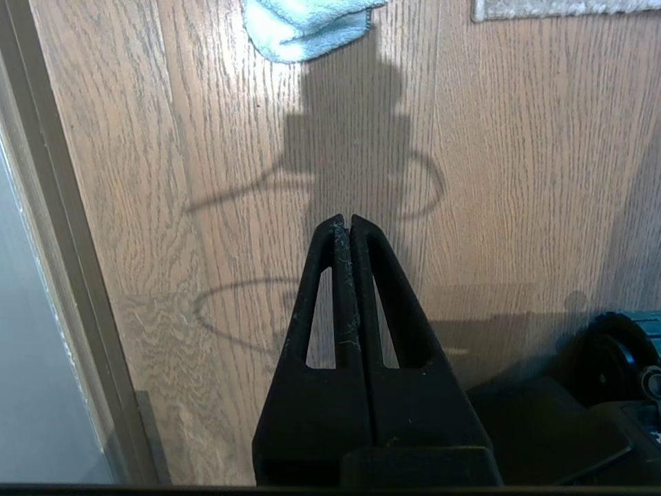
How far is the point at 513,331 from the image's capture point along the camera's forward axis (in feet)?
1.817

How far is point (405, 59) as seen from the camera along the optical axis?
1.400ft

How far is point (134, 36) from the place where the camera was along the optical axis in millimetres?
408

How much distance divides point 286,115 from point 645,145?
361mm

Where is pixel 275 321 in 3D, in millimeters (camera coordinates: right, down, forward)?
(-67, 88, 538)

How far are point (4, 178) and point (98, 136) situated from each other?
0.318 ft

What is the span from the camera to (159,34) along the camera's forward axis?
16.07 inches

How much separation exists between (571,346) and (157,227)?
0.513 m

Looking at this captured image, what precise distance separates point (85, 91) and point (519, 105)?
421 millimetres

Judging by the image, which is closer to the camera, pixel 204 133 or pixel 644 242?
pixel 204 133

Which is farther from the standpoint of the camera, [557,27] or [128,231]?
[128,231]

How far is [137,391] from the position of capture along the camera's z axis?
1.895 feet

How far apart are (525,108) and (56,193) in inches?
18.23

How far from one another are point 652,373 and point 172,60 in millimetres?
501

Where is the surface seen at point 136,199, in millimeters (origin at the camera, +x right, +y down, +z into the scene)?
(-207, -52, 470)

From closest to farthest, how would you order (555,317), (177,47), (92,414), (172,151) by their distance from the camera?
1. (177,47)
2. (172,151)
3. (92,414)
4. (555,317)

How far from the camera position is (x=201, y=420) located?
601 mm

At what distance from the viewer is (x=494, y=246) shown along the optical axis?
508 millimetres

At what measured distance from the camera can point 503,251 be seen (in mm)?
510

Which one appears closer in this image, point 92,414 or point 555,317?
point 92,414

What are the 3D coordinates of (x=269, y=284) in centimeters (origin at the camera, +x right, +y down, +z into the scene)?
(-7.1, 4.3, 51.9)

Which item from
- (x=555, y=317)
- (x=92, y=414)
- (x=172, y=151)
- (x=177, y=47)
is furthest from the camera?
(x=555, y=317)

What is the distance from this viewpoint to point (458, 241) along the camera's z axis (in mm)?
504
